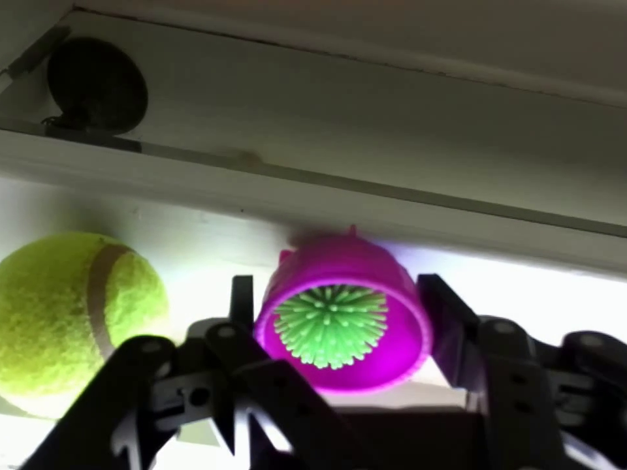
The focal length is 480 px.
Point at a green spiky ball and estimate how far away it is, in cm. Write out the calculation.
Location: (330, 327)
Endpoints: (274, 327), (386, 327)
Span in the image = 386 - 274 = 112 px
Actual span: about 3.8 cm
Distance = focal length * actual span / span in the image = 480 * 3.8 / 112 = 16.3 cm
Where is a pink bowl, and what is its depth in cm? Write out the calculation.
Location: (339, 260)
Endpoints: (278, 267), (418, 368)
Span in the image = sqrt((418 - 278)^2 + (368 - 267)^2) = 173 px
Actual span: about 5.6 cm
Distance = focal length * actual span / span in the image = 480 * 5.6 / 173 = 15.5 cm
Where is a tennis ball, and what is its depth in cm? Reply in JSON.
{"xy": [74, 291], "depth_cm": 14.4}
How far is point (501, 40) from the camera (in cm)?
39.2
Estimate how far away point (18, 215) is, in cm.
18.1
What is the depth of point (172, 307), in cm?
20.7
